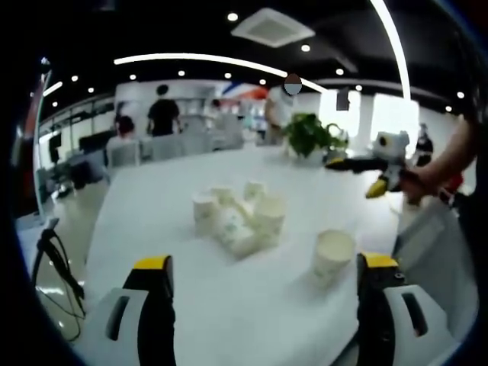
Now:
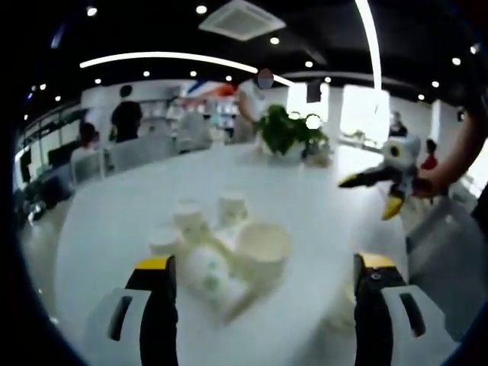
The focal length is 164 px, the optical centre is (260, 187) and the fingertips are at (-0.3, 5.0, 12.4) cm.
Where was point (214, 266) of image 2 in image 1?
[235, 218]
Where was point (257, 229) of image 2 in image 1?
[268, 199]
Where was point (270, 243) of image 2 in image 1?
[274, 208]
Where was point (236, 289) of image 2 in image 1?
[247, 232]
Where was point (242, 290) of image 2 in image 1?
[251, 233]
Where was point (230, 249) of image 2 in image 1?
[248, 211]
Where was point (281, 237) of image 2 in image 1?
[283, 206]
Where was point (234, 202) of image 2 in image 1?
[256, 185]
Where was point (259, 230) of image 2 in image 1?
[270, 200]
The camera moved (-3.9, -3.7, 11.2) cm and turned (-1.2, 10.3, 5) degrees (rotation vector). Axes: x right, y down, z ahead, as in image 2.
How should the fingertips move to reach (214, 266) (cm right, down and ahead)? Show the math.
In image 1: (235, 218)
Lens distortion: too large to triangulate
Depth by eye ≈ 17.7 cm
Right of the camera ≈ -5.5 cm
Down from the camera ≈ 9.7 cm
Offset = (right, down, depth) − fingertips = (-5.5, 9.7, 17.7) − (-0.3, 5.0, 12.4) = (-5.2, 4.7, 5.3) cm
Would the fingertips close on that exact spot? no
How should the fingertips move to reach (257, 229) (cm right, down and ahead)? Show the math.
In image 1: (268, 199)
Lens distortion: small
With the camera's turn undone = (268, 199) rotated by (1.2, -10.3, -5) degrees = (239, 196)
Parallax in y = 196 − 229 = -33 px
Pixels from centre = 196 − 187 = 9 px
Depth = (focal length × move down − pixels from centre × move ahead) ÷ parallax = (164 × (-3.7) − 9 × 11.2) ÷ (-33) = (-606.8 − 100.8) ÷ (-33) = -707.6 ÷ (-33) = 21.4 cm
Right of the camera = (x − centre x) × depth ÷ focal length = (257 − 260) × 21.4 ÷ 164 = -0.4 cm
Down from the camera = (y − centre y) × depth ÷ focal length = (229 − 187) × 21.4 ÷ 164 = 5.5 cm
Offset = (right, down, depth) − fingertips = (-0.4, 5.5, 21.4) − (-0.3, 5.0, 12.4) = (-0.1, 0.5, 9.0) cm
Would the fingertips close on that exact spot? no
